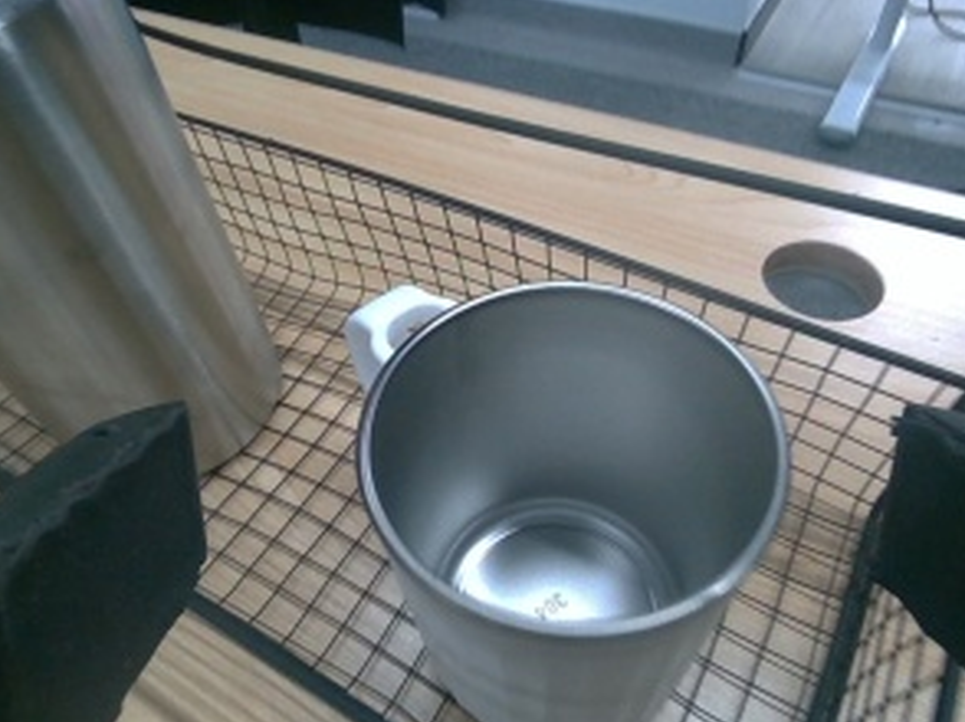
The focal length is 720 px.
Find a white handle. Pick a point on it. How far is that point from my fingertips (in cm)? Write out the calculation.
Where the fingertips would meet: pixel (531, 428), depth ≈ 11.2 cm
White handle: pixel (385, 319), depth ≈ 18.8 cm
Forward = object depth - fingertip depth = 18.8 - 11.2 = 7.6 cm
Right of the fingertips ≈ -3.2 cm
Down from the fingertips ≈ -2.4 cm
Total distance = √(forward² + right² + down²) = √(7.6² + (-3.2)² + (-2.4)²) = 8.6 cm
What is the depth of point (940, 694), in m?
0.133
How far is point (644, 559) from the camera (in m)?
0.219
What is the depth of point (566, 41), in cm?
178.7
